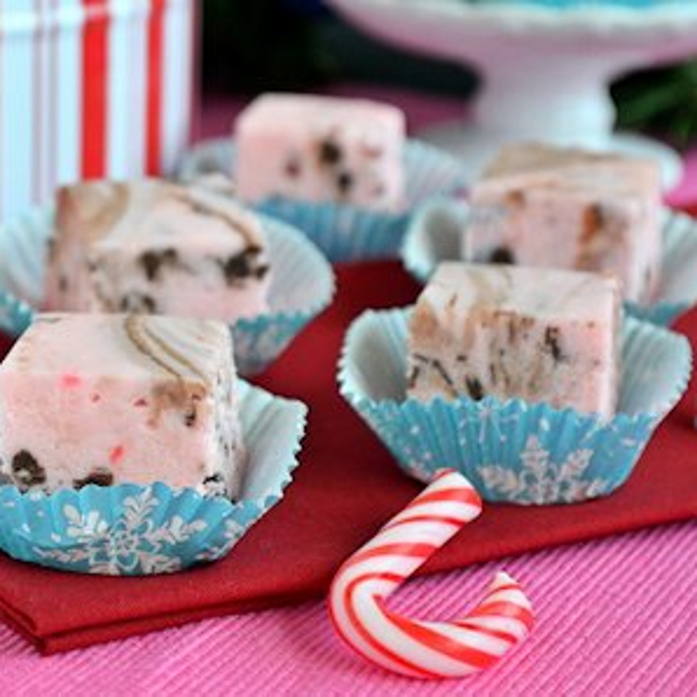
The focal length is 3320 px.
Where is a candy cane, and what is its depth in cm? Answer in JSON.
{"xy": [398, 567], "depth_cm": 40.0}
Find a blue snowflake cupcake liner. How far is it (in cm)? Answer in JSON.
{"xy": [256, 337], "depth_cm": 45.8}
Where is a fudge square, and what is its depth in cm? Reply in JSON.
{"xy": [120, 403], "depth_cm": 39.8}
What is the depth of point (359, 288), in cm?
50.0
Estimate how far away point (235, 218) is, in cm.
46.3
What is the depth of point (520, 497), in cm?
42.8
